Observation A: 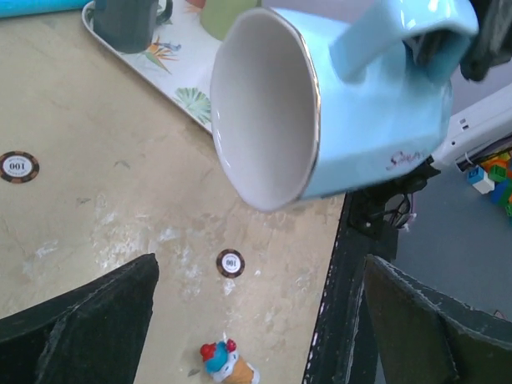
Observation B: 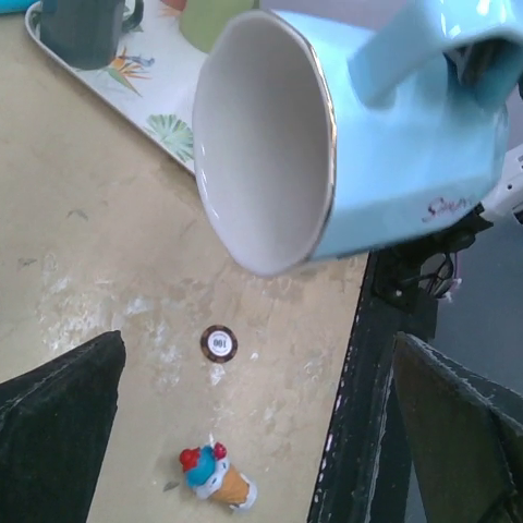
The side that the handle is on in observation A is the right.
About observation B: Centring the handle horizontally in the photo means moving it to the left.
